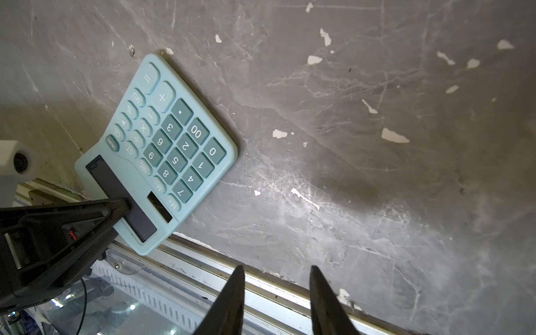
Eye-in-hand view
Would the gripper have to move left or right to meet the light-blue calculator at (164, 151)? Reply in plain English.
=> Aligning the TCP with the light-blue calculator at (164, 151) requires a shift to the left.
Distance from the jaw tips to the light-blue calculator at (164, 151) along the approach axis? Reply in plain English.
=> Moving straight along its axis, the tool tip reaches the level of the light-blue calculator at (164, 151) after 10.0 cm.
